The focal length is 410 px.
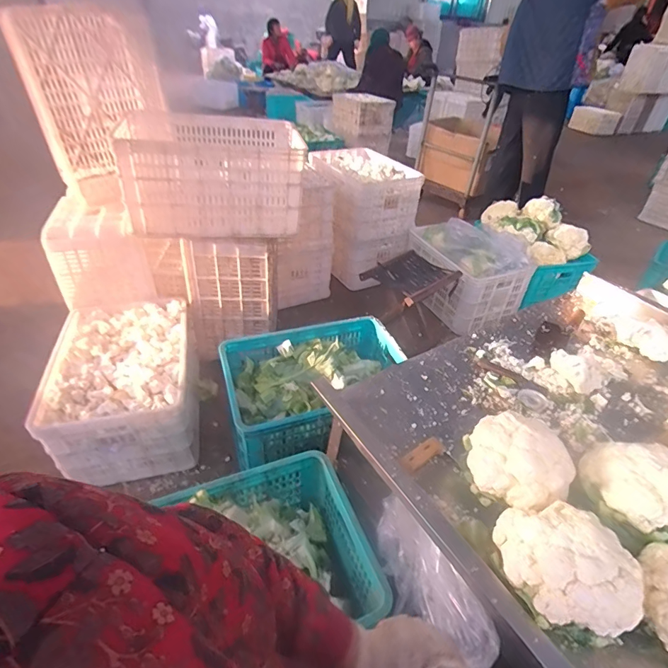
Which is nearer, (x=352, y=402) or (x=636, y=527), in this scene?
(x=636, y=527)

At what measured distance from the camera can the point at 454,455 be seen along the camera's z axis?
2.624 feet

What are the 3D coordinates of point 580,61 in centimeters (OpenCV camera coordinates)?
(124.4, -137.6, 206.3)

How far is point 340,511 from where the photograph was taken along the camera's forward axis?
88.6cm

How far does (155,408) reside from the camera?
1.01 metres

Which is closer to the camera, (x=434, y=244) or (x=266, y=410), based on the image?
(x=266, y=410)

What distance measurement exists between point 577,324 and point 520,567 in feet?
2.79

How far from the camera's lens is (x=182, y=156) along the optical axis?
41.37 inches

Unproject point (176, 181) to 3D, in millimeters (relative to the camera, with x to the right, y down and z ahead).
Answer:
(-424, -410, 1100)

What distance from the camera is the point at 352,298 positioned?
195.1 centimetres

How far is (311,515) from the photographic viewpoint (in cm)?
98.9

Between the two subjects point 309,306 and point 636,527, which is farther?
point 309,306

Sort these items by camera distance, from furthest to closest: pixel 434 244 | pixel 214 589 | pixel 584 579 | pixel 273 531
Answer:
pixel 434 244
pixel 273 531
pixel 584 579
pixel 214 589

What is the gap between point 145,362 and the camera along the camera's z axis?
3.638 feet

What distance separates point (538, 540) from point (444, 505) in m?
0.18

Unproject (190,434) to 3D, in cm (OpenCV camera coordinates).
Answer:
(-38.6, 27.2, 110.1)

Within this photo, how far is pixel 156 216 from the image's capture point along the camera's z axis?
111.7cm

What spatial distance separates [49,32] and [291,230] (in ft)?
3.28

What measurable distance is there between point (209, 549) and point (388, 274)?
136.2 centimetres

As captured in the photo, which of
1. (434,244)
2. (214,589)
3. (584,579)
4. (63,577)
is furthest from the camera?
(434,244)

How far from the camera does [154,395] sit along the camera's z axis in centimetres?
104.7

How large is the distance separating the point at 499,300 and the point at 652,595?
4.185 ft

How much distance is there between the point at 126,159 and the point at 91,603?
1.12 metres
